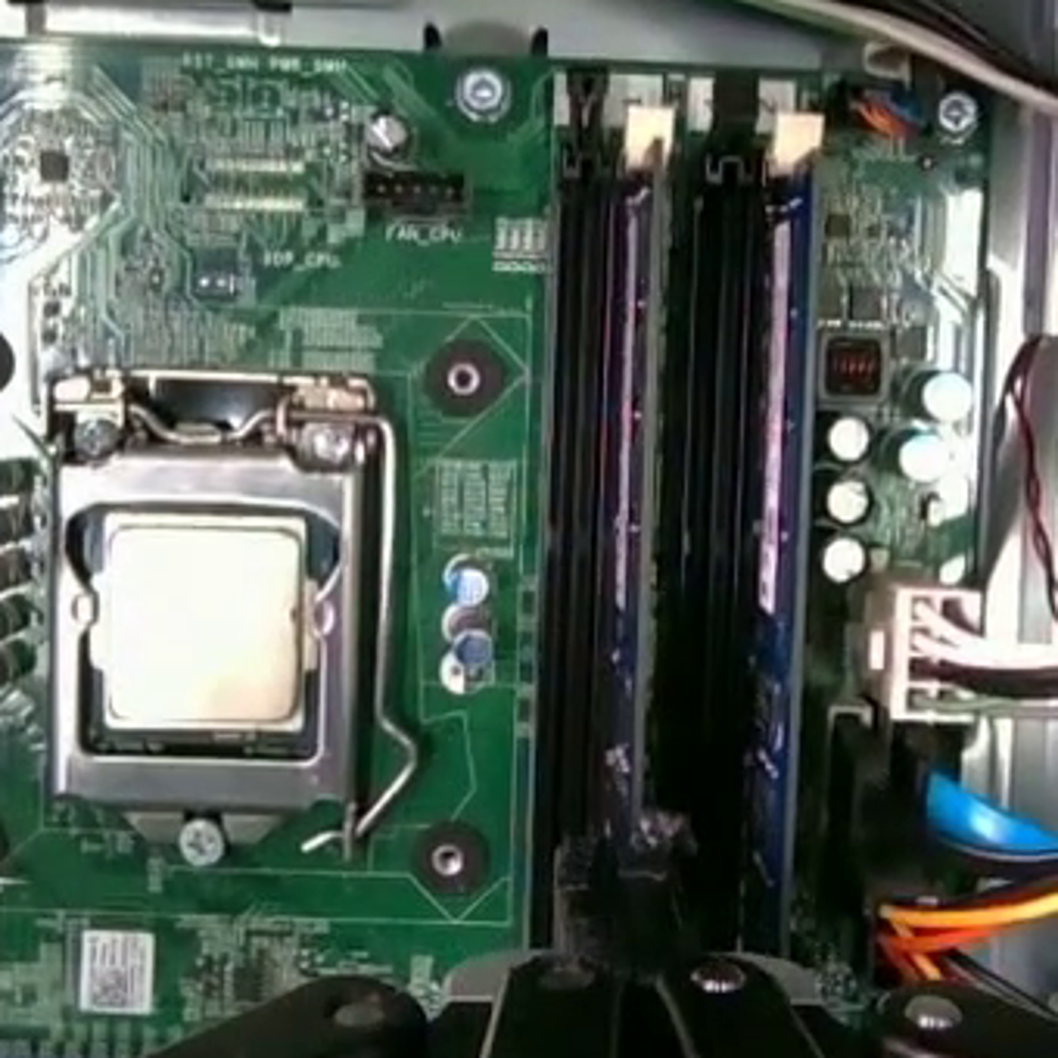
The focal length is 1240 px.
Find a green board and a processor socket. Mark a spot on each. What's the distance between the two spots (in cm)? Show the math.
Green board: at (234, 210), depth ≈ 18.9 cm
Processor socket: at (216, 617), depth ≈ 18.5 cm
Offset across the image ≈ 6.2 cm
Depth offset = 18.9 - 18.5 = 0.4 cm
Straight-line distance = √(offset across the image² + depth offset²) = √(6.2² + 0.4²) = 6.2 cm
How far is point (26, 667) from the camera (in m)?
0.19
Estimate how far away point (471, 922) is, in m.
0.19
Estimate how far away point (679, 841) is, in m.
0.18
